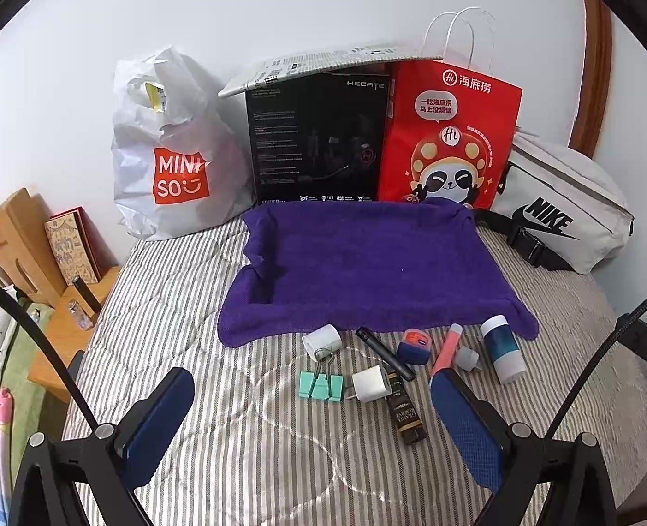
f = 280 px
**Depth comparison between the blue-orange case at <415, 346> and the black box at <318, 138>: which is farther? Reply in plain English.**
Of the blue-orange case at <415, 346> and the black box at <318, 138>, the more distant from the viewpoint is the black box.

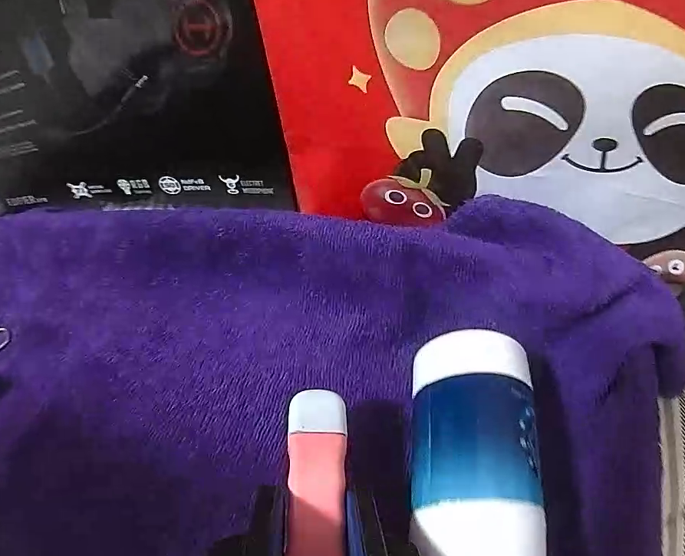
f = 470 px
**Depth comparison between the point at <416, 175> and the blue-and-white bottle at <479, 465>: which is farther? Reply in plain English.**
Of the point at <416, 175> and the blue-and-white bottle at <479, 465>, the more distant from the viewpoint is the point at <416, 175>.

